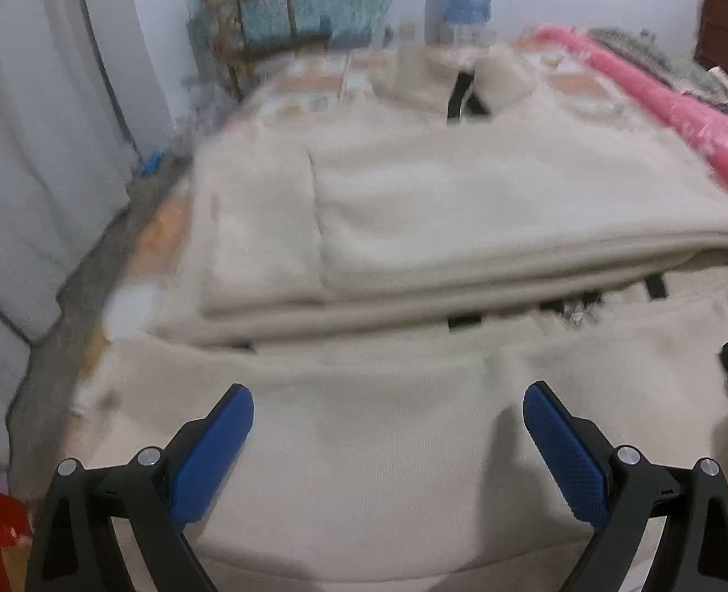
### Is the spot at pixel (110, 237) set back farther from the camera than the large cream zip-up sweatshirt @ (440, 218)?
yep

